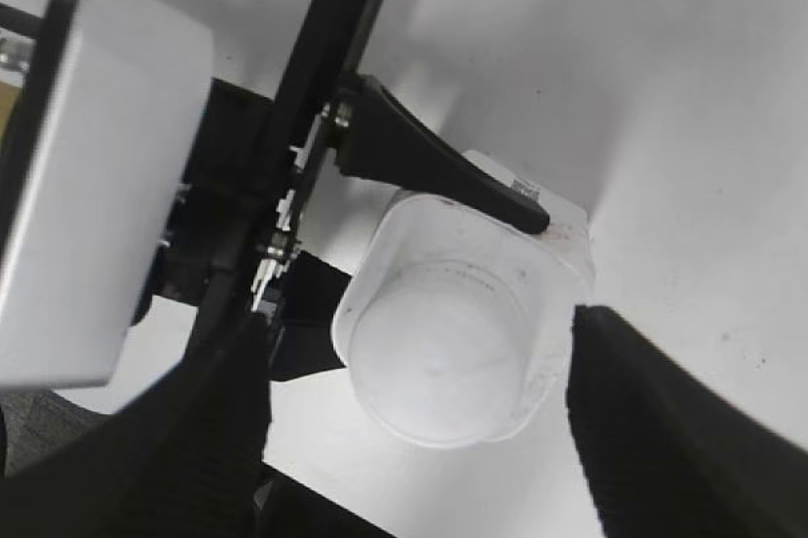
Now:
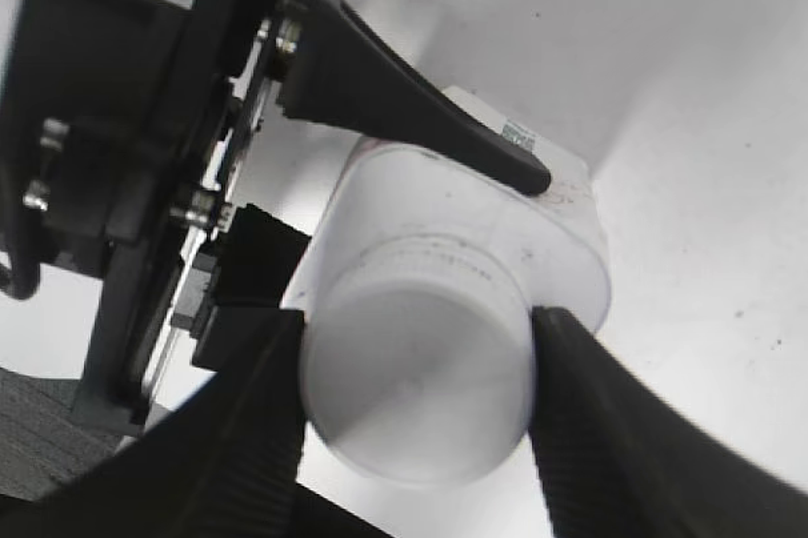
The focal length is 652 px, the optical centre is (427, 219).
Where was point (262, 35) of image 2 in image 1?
[324, 115]
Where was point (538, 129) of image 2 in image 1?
[542, 184]
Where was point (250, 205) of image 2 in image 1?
[303, 252]
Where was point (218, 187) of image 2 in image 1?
[289, 229]
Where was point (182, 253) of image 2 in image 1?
[252, 288]
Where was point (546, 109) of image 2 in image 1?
[548, 167]
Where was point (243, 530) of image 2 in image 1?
on the gripper
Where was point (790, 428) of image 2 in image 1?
hidden
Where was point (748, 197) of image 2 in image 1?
[723, 236]
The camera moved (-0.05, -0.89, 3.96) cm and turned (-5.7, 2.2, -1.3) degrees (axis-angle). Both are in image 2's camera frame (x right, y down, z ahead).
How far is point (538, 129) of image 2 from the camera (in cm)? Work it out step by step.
Match in image 1: (542, 184)
Lens distortion: small
Without the rotation = (542, 184) rotated by (5.7, -2.2, 1.3) degrees = (519, 121)
Disparity in x = 519 - 538 = -19 px
Pixels from centre = 519 - 427 = 92 px
Depth = (focal length * move right - pixels from centre * move ahead) / disparity = (652 * (-0.05) - 92 * 3.96) / (-19) = (-32.6 - 364.32) / (-19) = -396.92 / (-19) = 20.9 cm
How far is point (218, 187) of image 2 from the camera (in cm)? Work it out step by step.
Match in image 1: (289, 229)
Lens distortion: small
Without the rotation = (289, 229) rotated by (5.7, -2.2, 1.3) degrees = (263, 160)
Disparity in x = 263 - 218 = 45 px
Pixels from centre = 263 - 427 = -164 px
Depth = (focal length * move right - pixels from centre * move ahead) / disparity = (652 * (-0.05) - (-164) * 3.96) / 45 = (-32.6 - (-649.44)) / 45 = 616.84 / 45 = 13.7 cm
